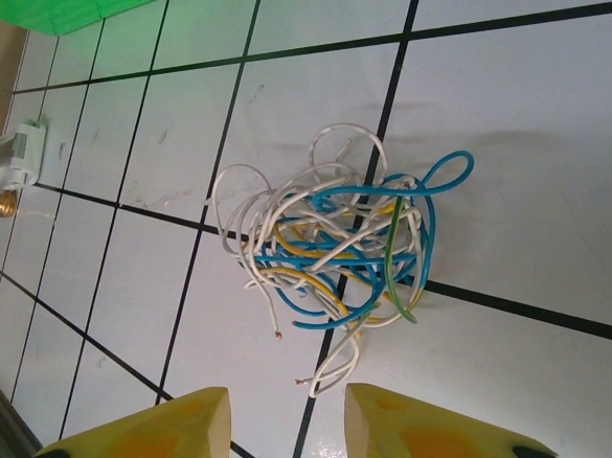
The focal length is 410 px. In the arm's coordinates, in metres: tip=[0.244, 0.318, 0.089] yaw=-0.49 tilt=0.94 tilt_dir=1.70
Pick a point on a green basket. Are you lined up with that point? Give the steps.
Green basket: at (45, 16)
Going straight down, the gripper lands at: (416, 388)
Error right in the image ≈ -0.277 m
Error up in the image ≈ 0.307 m
Image right, in the arm's axes = (cos(yaw), sin(yaw)) = (cos(-0.49), sin(-0.49)) = (0.882, -0.471)
Image up, in the arm's axes = (-sin(yaw), cos(yaw)) = (0.471, 0.882)
Move = error right × image right + error up × image up = -0.277 × (0.882, -0.471) + 0.307 × (0.471, 0.882) = (-0.100, 0.401) m
Target = tip + move = (0.244, 0.318) + (-0.100, 0.401) = (0.144, 0.719) m
Distance to move = √((-0.100)² + 0.401²) = 0.413 m
Lined up (within 0.02 m)? 0.413 ≥ 0.02, so no
